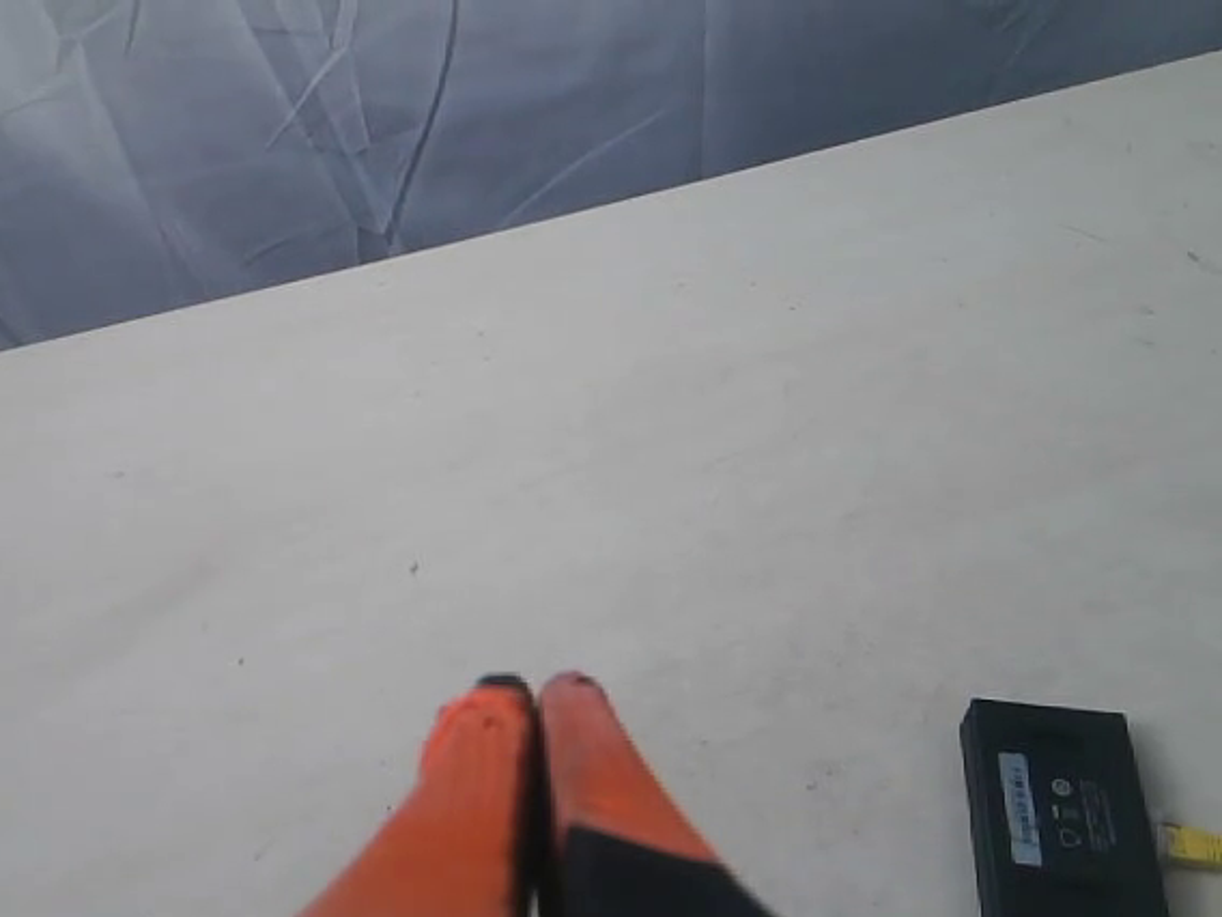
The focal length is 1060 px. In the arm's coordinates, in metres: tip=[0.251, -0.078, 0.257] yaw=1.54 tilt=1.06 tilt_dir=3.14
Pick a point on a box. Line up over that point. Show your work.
Box: pixel (1063, 825)
Spot straight below the gripper: below the image
Gap right in the image ≈ 0.165 m
Gap up in the image ≈ 0.088 m
Image right, in the arm's axes = (cos(yaw), sin(yaw)) = (cos(1.54), sin(1.54)) = (0.031, 1.000)
Image up, in the arm's axes = (-sin(yaw), cos(yaw)) = (-1.000, 0.031)
Move = gap right × image right + gap up × image up = 0.165 × (0.031, 1.000) + 0.088 × (-1.000, 0.031) = (-0.083, 0.168) m
Goal = tip + move = (0.251, -0.078) + (-0.083, 0.168) = (0.168, 0.090) m
Length of the move = √((-0.083)² + 0.168²) = 0.187 m
Lined up to begin with (within 0.02 m)? 0.187 ≥ 0.02, so no
